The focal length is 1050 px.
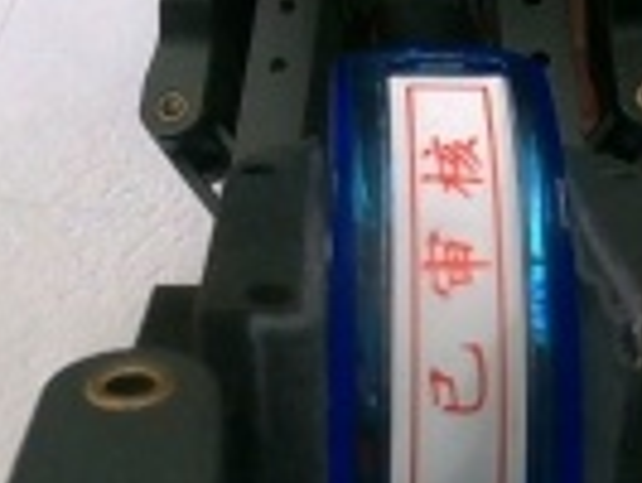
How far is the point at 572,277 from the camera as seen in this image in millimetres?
86

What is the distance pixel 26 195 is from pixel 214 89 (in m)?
0.185

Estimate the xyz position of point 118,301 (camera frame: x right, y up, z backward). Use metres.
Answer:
(-0.058, -0.018, -0.305)

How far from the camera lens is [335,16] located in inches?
6.76

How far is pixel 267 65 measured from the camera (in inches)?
6.40

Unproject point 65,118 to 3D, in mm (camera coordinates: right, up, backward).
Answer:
(-86, 41, -361)

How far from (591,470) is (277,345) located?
1.12 inches

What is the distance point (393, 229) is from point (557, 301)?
0.052ft

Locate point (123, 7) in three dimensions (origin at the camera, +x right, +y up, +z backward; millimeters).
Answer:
(-75, 88, -411)

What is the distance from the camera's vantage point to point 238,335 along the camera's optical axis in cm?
7.8

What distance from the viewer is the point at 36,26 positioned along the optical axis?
397 millimetres

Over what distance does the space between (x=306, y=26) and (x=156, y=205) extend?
18.0cm

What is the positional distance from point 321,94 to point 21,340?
0.161 metres

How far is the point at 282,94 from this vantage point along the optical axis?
0.525 ft

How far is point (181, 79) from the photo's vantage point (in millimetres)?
163

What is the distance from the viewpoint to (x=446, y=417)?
82 mm

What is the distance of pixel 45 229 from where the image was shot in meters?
0.324
